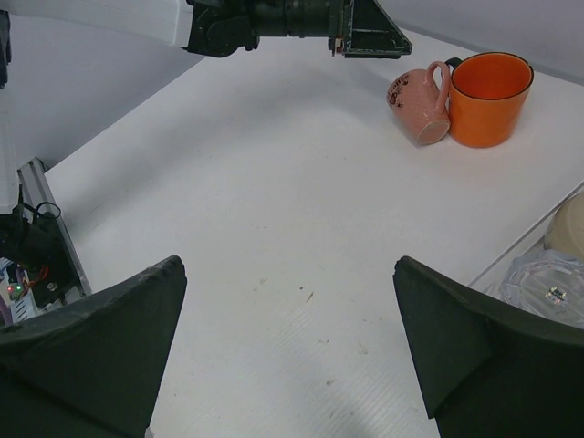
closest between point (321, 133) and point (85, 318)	point (85, 318)
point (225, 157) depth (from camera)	23.7 inches
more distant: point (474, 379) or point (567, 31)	point (567, 31)
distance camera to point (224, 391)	15.6 inches
